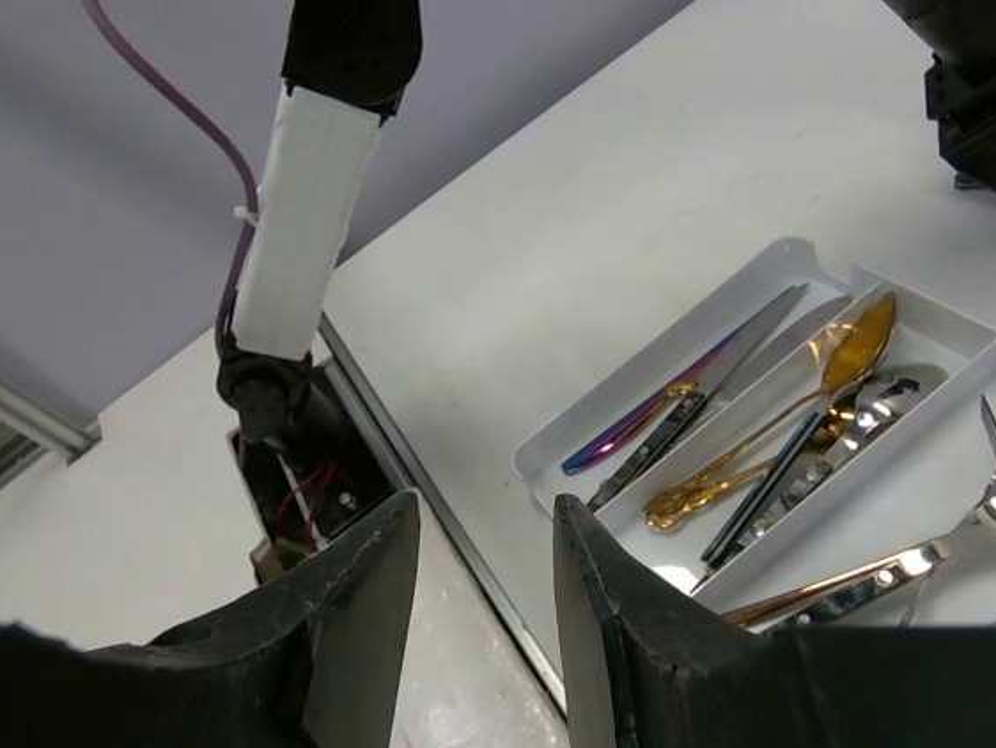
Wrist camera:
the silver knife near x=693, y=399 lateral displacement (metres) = 0.13 right
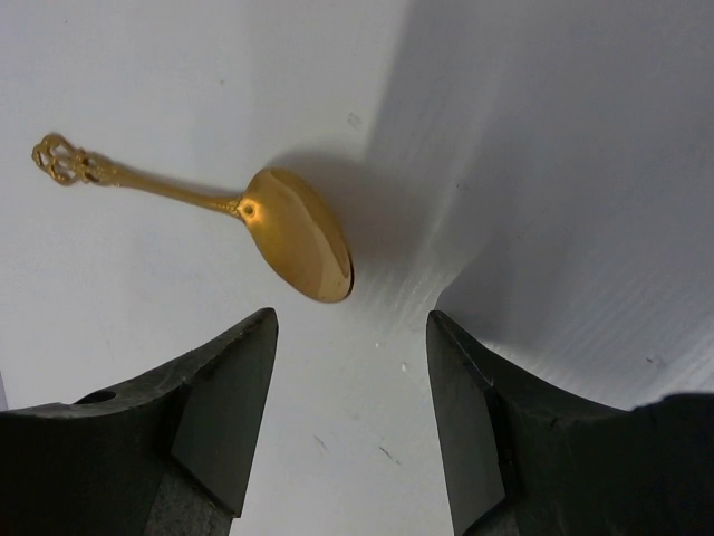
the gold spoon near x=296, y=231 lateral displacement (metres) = 0.02 left
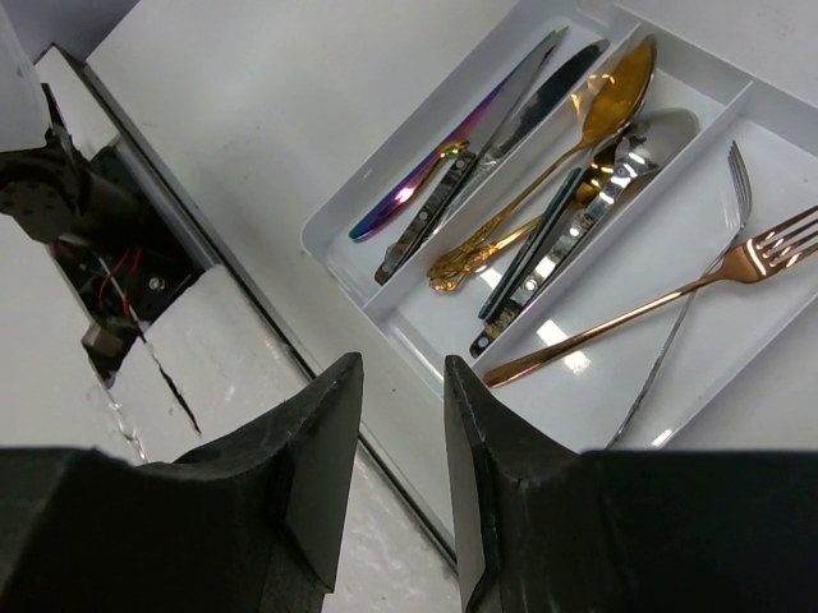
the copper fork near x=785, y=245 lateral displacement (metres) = 0.20 right
